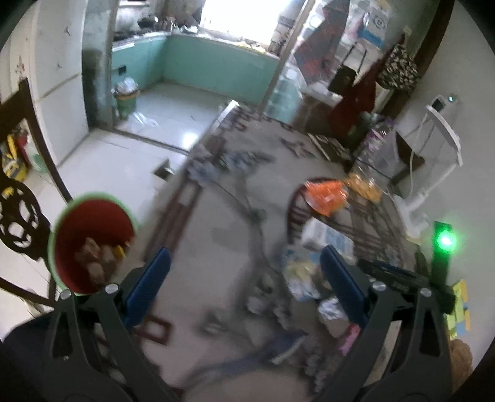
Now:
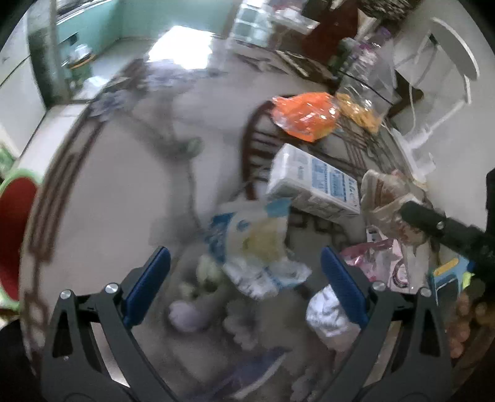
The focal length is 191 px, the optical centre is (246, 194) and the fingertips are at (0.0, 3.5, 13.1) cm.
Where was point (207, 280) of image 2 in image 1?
[268, 287]
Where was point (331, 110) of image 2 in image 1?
[342, 194]
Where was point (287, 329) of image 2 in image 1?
[308, 320]
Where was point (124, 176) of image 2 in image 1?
[223, 226]
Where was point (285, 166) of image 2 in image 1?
[310, 231]
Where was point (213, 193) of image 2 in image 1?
[274, 243]
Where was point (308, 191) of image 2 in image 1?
[323, 245]
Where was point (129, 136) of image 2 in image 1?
[221, 200]
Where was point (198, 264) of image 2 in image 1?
[263, 277]
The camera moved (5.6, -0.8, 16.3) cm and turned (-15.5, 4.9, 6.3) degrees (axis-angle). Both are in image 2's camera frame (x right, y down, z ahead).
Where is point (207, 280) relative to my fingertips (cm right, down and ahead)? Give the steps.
Match in image 1: (268, 287)
Lens distortion: too large to triangulate
Depth by eye ~ 15.0 cm
Right of the camera ~ -3.4 cm
Down from the camera ~ 7.5 cm
Offset = (right, down, depth) - fingertips = (-3.4, 7.5, 15.0) - (0.0, 3.5, 13.1) = (-3.4, 4.0, 1.9) cm
Is that point where the fingertips would close? no
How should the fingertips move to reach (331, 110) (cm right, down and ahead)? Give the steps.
Match in image 1: (342, 194)
Lens distortion: too large to triangulate
Depth by eye ~ 24.7 cm
Right of the camera ~ 12.7 cm
Down from the camera ~ -12.6 cm
Offset = (right, down, depth) - fingertips = (12.7, -12.6, 24.7) - (0.0, 3.5, 13.1) = (12.7, -16.1, 11.6) cm
Is that point where the fingertips would close? no
